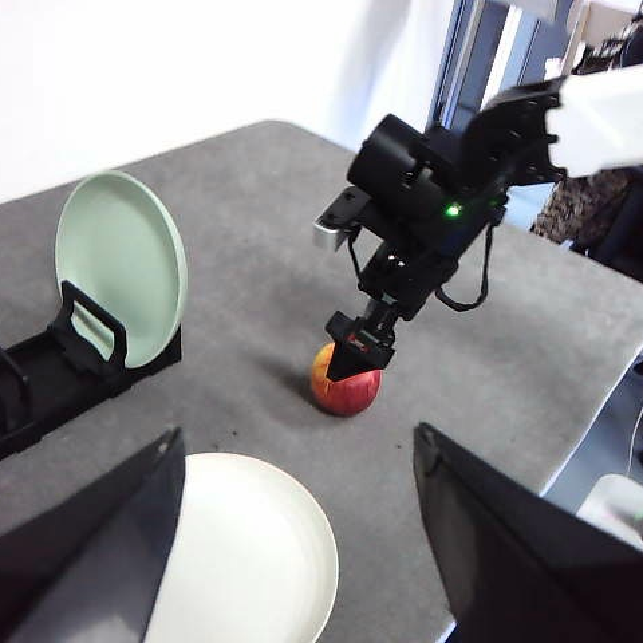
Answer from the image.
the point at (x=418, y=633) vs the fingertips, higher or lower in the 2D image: lower
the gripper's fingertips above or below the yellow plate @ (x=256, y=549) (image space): above
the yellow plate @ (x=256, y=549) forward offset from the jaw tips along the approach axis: 30.1 cm
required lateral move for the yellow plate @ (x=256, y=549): left
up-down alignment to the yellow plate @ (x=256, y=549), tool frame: down by 29.0 cm
